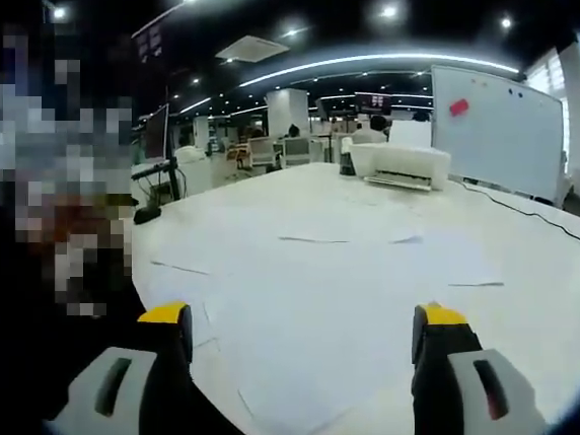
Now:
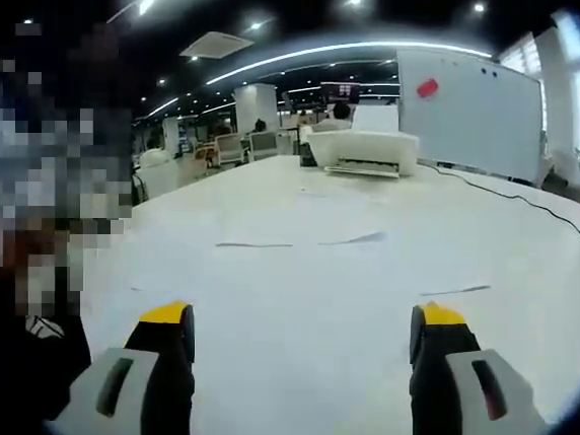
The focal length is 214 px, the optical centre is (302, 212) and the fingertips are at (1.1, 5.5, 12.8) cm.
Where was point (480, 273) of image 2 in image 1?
[497, 274]
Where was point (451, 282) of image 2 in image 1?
[472, 278]
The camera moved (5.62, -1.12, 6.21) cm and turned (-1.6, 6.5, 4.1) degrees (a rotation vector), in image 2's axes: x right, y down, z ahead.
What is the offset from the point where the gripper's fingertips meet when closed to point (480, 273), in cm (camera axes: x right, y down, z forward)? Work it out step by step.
In image 1: (497, 274)
Lens distortion: too large to triangulate
Depth: about 21.7 cm
Right of the camera: about 25.5 cm
Down from the camera: about 8.7 cm
From the fingertips = (right, down, depth) - fingertips = (25.5, 8.7, 21.7) - (1.1, 5.5, 12.8) = (24.4, 3.2, 8.9) cm
If I closed now, would that point be between the fingertips? no
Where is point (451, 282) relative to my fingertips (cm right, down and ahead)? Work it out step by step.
In image 1: (472, 278)
Lens distortion: too large to triangulate
Depth: about 21.6 cm
Right of the camera: about 19.4 cm
Down from the camera: about 9.0 cm
From the fingertips = (right, down, depth) - fingertips = (19.4, 9.0, 21.6) - (1.1, 5.5, 12.8) = (18.3, 3.5, 8.8) cm
If I closed now, would that point be between the fingertips? no
